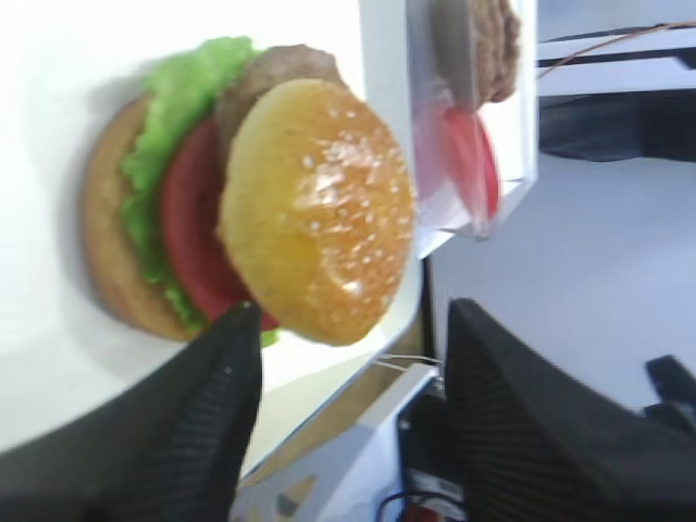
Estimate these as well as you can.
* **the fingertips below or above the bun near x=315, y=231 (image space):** below
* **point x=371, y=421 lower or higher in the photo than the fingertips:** lower
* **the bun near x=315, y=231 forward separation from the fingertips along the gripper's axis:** 4.0 cm
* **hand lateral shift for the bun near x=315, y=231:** left: 1.0 cm
